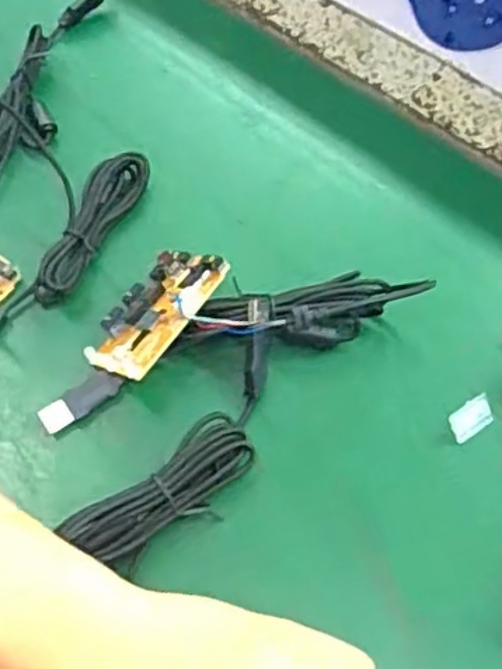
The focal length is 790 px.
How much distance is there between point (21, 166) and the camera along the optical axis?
470 mm

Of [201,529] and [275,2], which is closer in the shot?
[201,529]

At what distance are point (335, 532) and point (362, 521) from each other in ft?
0.04

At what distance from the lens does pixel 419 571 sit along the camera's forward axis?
1.152ft

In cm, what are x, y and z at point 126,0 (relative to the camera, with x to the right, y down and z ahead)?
(-8.9, -23.9, 54.5)

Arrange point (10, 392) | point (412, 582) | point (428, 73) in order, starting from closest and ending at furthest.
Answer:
point (412, 582), point (10, 392), point (428, 73)

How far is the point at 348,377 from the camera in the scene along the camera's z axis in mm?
397

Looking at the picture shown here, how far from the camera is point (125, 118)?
0.49m

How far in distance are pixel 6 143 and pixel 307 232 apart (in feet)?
0.63

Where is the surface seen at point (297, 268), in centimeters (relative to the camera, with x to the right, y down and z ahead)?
(2.6, -3.6, 43.1)

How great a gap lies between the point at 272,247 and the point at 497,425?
0.493 feet

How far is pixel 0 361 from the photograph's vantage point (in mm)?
402

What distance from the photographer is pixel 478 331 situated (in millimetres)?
408

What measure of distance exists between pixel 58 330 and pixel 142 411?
6.5 centimetres

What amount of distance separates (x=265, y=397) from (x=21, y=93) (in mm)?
256

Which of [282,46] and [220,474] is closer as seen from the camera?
[220,474]

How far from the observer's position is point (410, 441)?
38.2 centimetres

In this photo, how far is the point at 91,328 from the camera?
16.12 inches

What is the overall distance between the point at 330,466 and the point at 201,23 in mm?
328

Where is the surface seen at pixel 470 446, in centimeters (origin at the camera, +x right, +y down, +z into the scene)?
(10.3, 5.2, 37.9)

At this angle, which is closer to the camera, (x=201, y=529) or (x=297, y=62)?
(x=201, y=529)

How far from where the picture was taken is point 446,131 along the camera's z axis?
0.48m

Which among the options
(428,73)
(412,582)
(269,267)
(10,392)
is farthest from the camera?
(428,73)
